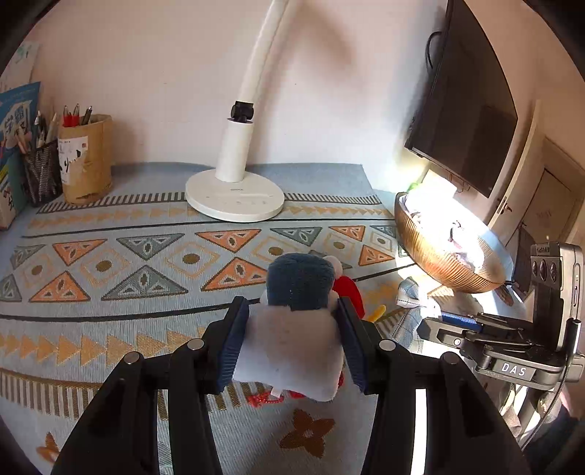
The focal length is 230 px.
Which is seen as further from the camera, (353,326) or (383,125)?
(383,125)

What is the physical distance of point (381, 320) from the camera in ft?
0.719

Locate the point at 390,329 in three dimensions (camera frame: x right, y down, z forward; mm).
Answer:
(108, 91, 213)

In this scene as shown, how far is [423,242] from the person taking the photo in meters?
0.273

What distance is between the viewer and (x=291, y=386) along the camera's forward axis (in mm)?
88

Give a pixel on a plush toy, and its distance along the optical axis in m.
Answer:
(293, 329), 0.095 m

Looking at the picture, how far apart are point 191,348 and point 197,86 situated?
38.3cm

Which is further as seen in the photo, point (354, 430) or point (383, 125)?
point (383, 125)

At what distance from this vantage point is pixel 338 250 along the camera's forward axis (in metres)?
0.304

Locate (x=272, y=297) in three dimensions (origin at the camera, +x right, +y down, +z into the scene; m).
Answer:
(-0.009, 0.027, 0.109)

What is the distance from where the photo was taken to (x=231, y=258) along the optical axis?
0.235m

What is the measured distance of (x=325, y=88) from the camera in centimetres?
36.5

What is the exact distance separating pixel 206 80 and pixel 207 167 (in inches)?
6.40

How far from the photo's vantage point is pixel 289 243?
0.285m

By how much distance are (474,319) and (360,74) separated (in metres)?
0.483

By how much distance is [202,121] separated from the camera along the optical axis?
1.067 feet

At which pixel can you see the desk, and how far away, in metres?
[110,205], 0.239 metres

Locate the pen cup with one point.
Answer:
(86, 159)

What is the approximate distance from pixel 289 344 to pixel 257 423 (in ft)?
0.273

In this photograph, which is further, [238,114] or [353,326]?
[238,114]
